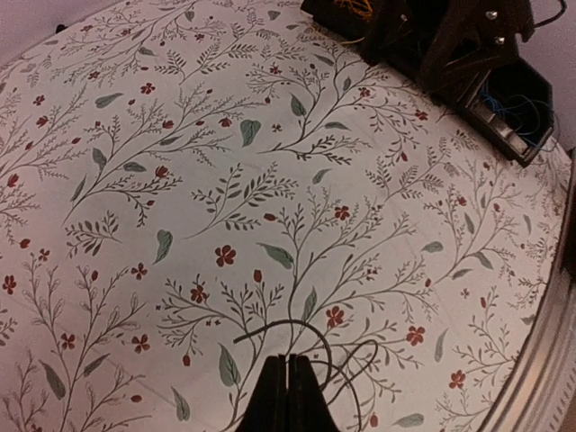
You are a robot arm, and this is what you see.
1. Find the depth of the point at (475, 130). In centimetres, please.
34.6cm
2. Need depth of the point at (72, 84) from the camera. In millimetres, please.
277mm
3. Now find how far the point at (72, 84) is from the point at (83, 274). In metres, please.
0.230m
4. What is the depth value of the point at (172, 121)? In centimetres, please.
27.3cm
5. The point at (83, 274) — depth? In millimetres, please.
203mm
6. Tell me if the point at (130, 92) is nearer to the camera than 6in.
No
